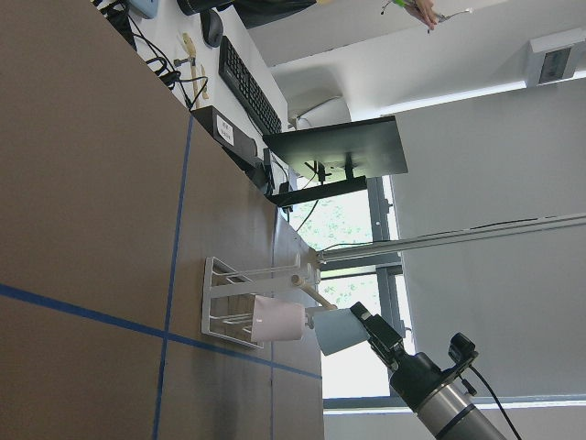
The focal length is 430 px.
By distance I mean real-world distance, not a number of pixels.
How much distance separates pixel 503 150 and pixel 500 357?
122.1cm

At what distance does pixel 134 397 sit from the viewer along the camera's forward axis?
53.1cm

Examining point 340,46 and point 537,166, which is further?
point 537,166

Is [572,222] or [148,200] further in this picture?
[572,222]

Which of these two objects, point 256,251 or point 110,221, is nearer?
point 110,221

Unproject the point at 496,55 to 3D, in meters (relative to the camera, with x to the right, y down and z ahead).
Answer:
(1.113, -0.914, 2.325)

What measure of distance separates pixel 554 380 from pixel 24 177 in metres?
2.46

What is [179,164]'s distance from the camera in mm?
716

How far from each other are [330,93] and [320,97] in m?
0.07

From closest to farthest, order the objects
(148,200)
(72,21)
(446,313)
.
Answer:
1. (72,21)
2. (148,200)
3. (446,313)

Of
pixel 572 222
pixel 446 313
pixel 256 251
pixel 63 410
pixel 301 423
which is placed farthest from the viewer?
pixel 446 313

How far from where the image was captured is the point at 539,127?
256.9cm

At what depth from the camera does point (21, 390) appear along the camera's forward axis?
0.39 m

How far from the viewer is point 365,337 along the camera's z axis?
27.78 inches

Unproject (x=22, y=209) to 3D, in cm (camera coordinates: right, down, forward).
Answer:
(-27.1, -1.3, 42.4)

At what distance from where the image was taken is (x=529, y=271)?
7.618 feet

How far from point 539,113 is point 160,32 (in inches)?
97.13

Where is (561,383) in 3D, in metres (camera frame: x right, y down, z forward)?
(1.335, 0.801, 2.107)

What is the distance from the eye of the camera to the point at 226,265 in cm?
79.3

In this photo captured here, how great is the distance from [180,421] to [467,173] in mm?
2452

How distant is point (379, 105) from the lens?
8.842ft

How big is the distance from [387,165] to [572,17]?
64.13 inches

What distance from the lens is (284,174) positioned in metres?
1.58
